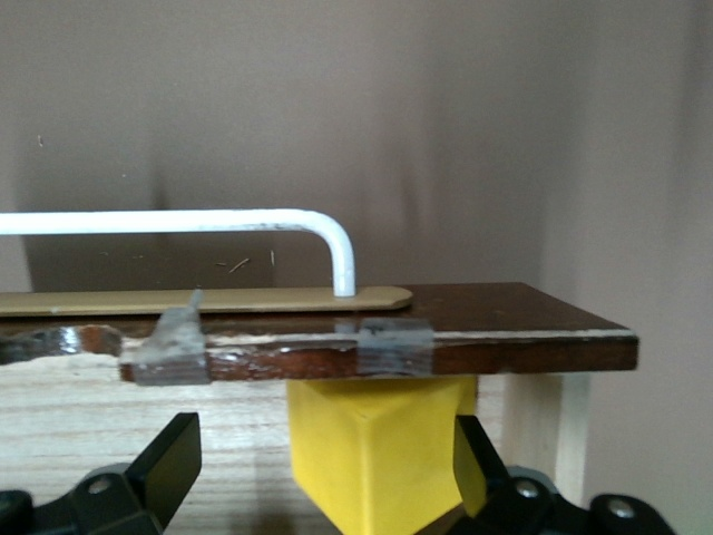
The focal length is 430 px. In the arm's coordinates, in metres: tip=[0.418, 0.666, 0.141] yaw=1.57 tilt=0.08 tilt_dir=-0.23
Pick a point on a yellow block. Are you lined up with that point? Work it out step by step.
Yellow block: at (372, 450)
Where the gripper would land: (330, 426)
Error right in the picture ~ 0.016 m
Error up in the picture ~ 0.003 m
Picture right, in the arm's axes = (cos(yaw), sin(yaw)) = (cos(1.57), sin(1.57)) = (0.001, 1.000)
Picture up, in the arm's axes = (-sin(yaw), cos(yaw)) = (-1.000, 0.001)
Move = error right * picture right + error up * picture up = 0.016 * (0.001, 1.000) + 0.003 * (-1.000, 0.001) = (-0.003, 0.016) m
Goal = tip + move = (0.418, 0.666) + (-0.003, 0.016) = (0.415, 0.682) m
Length of the move = sqrt((-0.003)**2 + 0.016**2) = 0.016 m
Lined up (within 0.02 m)? 0.016 < 0.02, so yes
